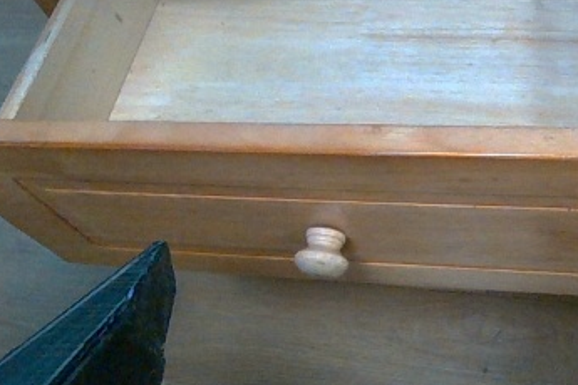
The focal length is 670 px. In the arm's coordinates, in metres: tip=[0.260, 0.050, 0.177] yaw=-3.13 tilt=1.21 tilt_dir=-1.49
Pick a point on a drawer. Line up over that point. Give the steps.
Drawer: pixel (344, 144)
Spot straight below the gripper: below the picture
Offset right in the picture ≈ -0.040 m
Offset up in the picture ≈ 0.098 m
Picture right, in the arm's axes = (cos(yaw), sin(yaw)) = (cos(-3.13), sin(-3.13)) = (-1.000, -0.012)
Picture up, in the arm's axes = (-sin(yaw), cos(yaw)) = (0.012, -1.000)
Move = offset right × picture right + offset up × picture up = -0.040 × (-1.000, -0.012) + 0.098 × (0.012, -1.000) = (0.041, -0.098) m
New position = tip + move = (0.260, 0.050) + (0.041, -0.098) = (0.301, -0.048) m
Length of the move = √(0.041² + (-0.098)²) = 0.106 m
Already lined up (within 0.02 m)? 0.106 ≥ 0.02, so no
